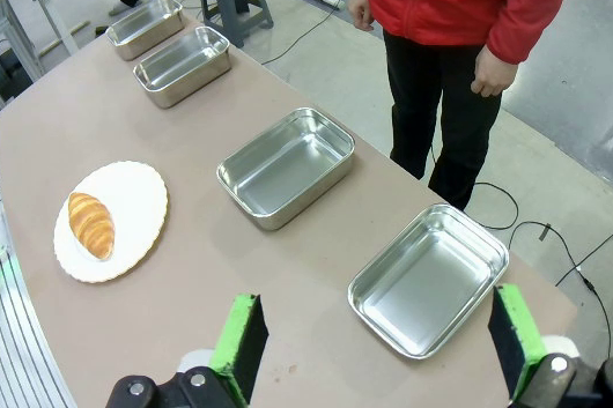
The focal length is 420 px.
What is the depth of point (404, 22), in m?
0.82
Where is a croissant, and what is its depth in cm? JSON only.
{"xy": [91, 223], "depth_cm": 55.0}
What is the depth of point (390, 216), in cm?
58.5
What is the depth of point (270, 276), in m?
0.54
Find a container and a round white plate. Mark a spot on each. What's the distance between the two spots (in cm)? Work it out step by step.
Container: pixel (420, 289), depth ≈ 52.1 cm
Round white plate: pixel (130, 187), depth ≈ 62.5 cm
Offset in the image plane ≈ 47.6 cm
Depth offset = 62.5 - 52.1 = 10.4 cm
Distance = √(offset in the image plane² + depth offset²) = √(47.6² + 10.4²) = 48.7 cm
